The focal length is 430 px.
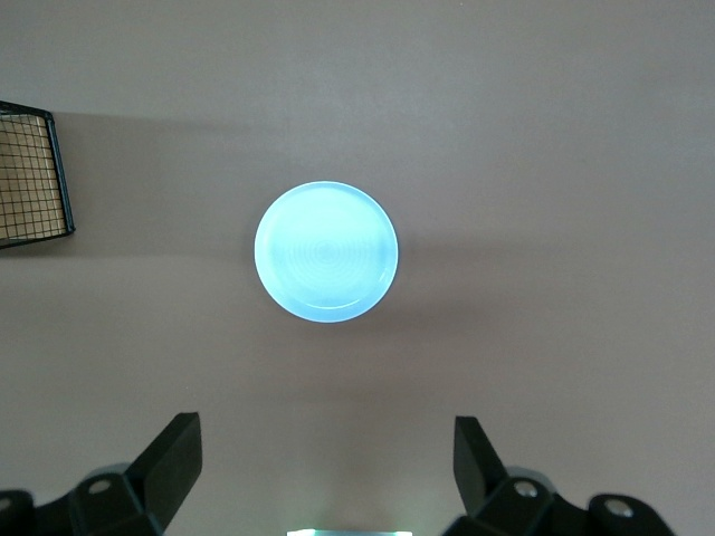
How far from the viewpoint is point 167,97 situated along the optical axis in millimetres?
538

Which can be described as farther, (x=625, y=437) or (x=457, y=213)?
(x=625, y=437)

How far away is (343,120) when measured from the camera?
53.7cm

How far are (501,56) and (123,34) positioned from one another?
1.506 ft

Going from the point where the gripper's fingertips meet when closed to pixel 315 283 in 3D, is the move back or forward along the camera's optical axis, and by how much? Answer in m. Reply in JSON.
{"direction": "forward", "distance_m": 0.419}

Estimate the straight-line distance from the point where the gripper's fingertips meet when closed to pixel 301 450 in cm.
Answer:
53.0

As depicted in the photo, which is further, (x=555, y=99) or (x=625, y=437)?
(x=625, y=437)

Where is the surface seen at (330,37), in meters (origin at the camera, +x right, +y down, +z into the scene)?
(-0.036, -0.279, 0.516)

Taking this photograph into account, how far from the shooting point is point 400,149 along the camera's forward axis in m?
0.543

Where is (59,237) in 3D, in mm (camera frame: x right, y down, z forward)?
(-394, -43, 561)

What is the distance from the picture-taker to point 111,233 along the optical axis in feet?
1.900

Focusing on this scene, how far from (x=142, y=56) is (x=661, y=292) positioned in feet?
2.407

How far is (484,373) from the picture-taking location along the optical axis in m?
0.607

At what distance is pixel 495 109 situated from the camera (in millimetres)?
528

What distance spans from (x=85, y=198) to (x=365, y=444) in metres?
0.520

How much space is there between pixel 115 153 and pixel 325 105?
280 mm

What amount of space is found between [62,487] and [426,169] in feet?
2.404

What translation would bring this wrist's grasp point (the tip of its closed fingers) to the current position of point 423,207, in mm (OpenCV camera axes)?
(93, -140, 394)

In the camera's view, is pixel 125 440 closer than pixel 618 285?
No

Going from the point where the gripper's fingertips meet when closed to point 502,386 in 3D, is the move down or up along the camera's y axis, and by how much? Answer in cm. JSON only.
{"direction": "down", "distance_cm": 10.6}

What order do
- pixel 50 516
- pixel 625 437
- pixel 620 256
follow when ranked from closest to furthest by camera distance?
1. pixel 50 516
2. pixel 620 256
3. pixel 625 437

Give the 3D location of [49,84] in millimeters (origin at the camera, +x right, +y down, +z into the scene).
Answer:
(-391, -233, 538)

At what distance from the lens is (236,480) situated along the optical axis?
0.659m

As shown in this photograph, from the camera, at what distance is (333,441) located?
0.638m

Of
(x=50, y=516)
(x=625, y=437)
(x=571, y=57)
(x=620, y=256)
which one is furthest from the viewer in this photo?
(x=625, y=437)

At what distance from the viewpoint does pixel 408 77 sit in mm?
523

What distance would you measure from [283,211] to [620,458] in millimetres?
602
